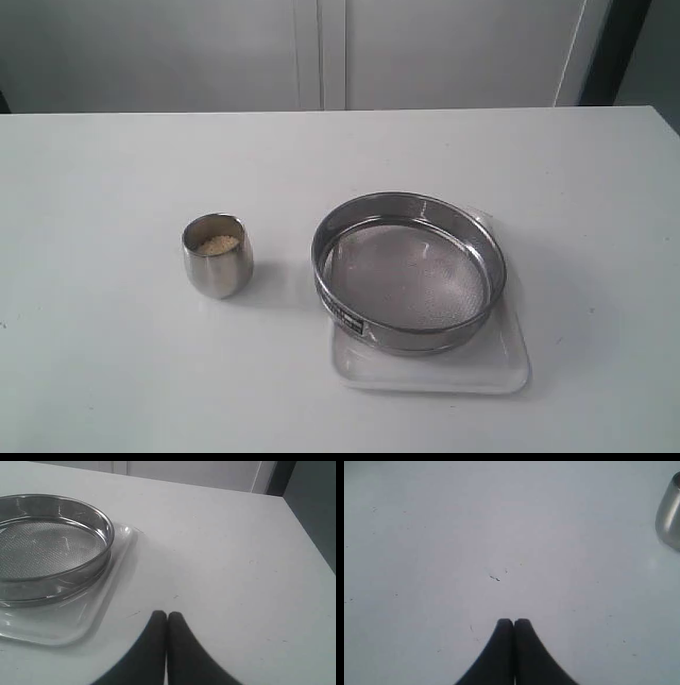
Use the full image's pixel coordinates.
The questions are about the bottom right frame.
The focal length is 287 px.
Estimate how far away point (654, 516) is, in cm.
39.3
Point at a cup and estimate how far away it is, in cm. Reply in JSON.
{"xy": [678, 511], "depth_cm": 30.7}
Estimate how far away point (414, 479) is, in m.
0.520
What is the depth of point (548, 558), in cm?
34.7
